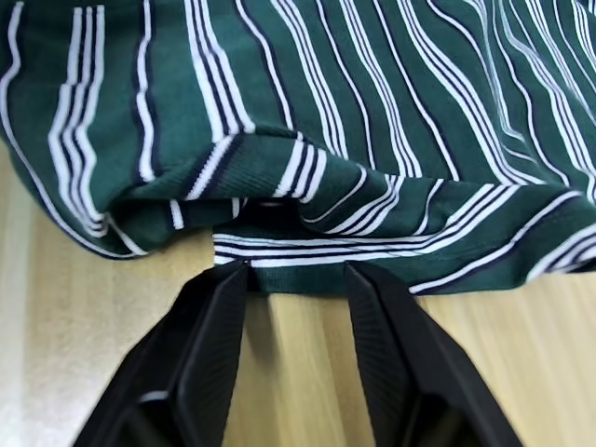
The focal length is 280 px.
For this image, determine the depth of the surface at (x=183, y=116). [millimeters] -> 94mm
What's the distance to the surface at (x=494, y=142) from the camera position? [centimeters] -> 15.2cm
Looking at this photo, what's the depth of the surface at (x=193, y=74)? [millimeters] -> 104mm
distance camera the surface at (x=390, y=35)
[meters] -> 0.160m
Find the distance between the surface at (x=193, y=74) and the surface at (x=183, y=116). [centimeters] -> 2.3cm
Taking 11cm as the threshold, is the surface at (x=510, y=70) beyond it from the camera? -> yes
